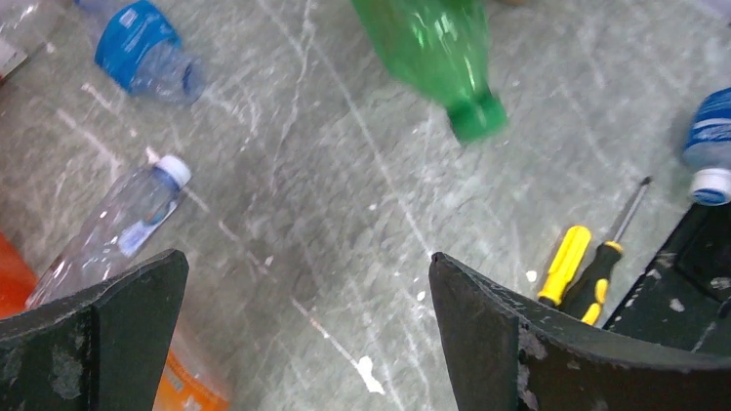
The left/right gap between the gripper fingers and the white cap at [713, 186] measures 37 centimeters right.
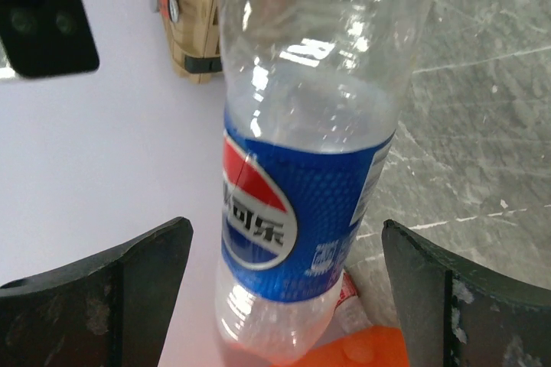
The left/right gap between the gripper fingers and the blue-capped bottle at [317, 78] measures 1 centimeter right.
